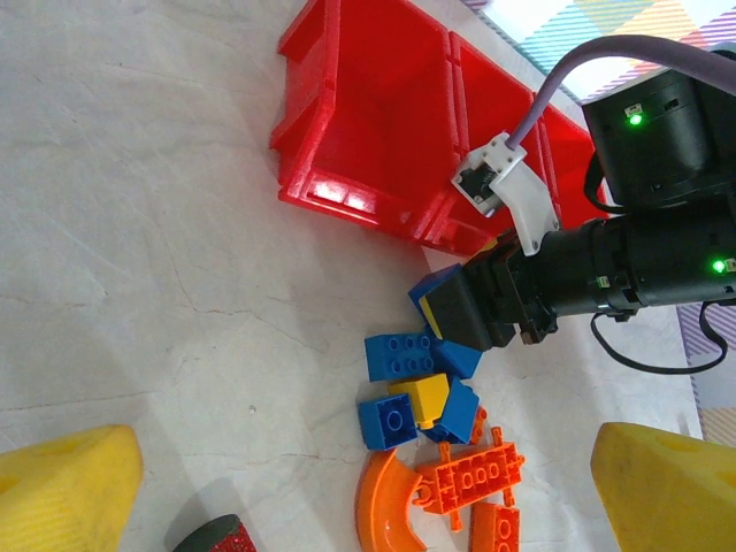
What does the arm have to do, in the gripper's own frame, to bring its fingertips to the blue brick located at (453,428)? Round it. 7 centimeters right, 17 centimeters down, 18 centimeters forward
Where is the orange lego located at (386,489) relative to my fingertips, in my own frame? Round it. 2 centimeters right, 18 centimeters down, 14 centimeters forward
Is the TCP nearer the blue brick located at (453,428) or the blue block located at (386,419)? the blue block
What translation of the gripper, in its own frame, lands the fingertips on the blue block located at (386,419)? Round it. 2 centimeters right, 15 centimeters down, 16 centimeters forward
